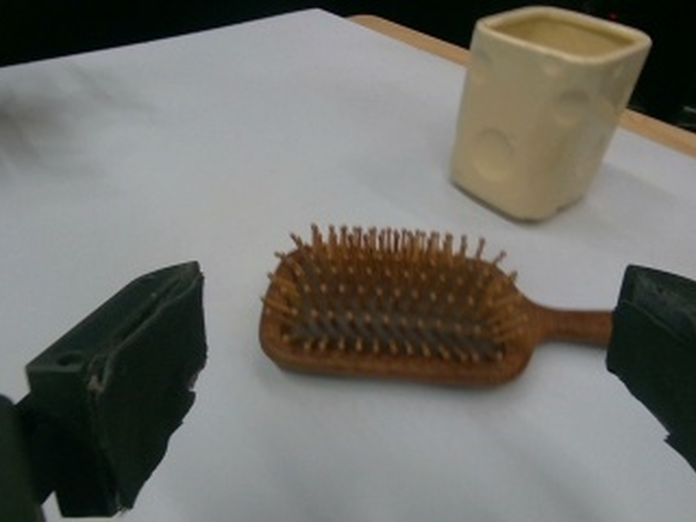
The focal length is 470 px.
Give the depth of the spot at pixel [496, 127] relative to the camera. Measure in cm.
28.4

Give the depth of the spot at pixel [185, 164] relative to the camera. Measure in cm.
35.7

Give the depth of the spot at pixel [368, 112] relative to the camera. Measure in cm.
42.9

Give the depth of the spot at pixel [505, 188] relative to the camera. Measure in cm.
29.9

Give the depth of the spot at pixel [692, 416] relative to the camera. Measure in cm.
7.0

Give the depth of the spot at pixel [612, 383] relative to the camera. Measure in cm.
22.1

